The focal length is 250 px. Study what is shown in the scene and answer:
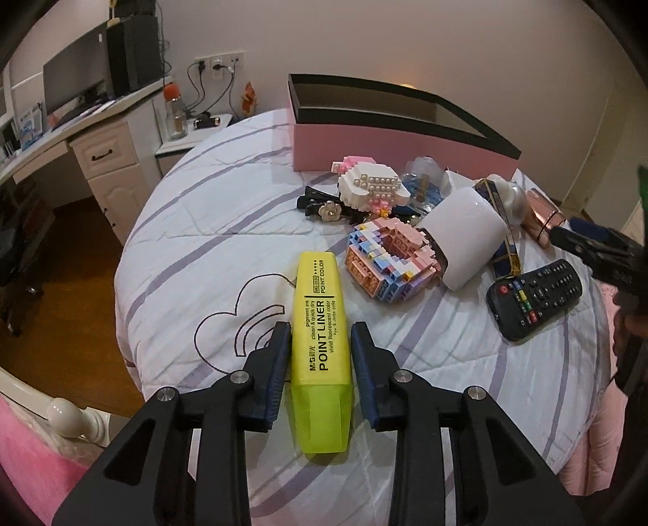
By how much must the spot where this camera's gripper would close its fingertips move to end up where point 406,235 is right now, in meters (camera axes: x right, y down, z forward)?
(0.050, -0.052, 0.002)

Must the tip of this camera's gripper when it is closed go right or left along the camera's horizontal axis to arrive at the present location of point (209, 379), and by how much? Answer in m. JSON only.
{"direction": "left", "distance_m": 0.049}

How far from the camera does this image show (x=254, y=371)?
0.080 meters

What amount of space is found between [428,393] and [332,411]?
38 mm

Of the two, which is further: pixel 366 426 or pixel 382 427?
pixel 366 426

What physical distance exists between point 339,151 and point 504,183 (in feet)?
0.493

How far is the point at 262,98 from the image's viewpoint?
3.443 ft

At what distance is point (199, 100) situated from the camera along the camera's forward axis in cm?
96.9

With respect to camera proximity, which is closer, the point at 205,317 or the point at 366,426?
the point at 366,426

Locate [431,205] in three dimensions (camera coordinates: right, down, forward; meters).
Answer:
(0.087, -0.046, 0.173)

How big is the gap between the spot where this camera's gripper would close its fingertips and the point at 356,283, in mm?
34

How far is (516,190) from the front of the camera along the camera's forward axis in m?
0.171

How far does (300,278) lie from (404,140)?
16.9cm

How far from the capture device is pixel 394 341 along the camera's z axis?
117 mm

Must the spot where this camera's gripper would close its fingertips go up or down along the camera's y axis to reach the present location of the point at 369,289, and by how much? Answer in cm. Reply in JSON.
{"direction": "up", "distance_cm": 2.2}

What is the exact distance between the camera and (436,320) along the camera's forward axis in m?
0.126

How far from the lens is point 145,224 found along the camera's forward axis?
0.158m

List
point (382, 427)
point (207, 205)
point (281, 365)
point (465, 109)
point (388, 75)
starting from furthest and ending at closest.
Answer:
point (465, 109)
point (388, 75)
point (207, 205)
point (281, 365)
point (382, 427)

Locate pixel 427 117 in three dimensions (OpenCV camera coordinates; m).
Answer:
(0.206, -0.278, 0.376)

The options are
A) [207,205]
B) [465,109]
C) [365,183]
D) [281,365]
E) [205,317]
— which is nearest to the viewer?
[281,365]

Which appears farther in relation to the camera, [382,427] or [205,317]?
[205,317]

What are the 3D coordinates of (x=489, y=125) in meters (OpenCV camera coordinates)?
(1.199, -0.982, 1.232)

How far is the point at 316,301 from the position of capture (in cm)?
11.5

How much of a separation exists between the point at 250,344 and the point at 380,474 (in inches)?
3.35

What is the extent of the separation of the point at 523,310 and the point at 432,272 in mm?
79

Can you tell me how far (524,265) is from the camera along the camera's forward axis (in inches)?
6.40

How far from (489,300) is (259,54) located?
4.345ft
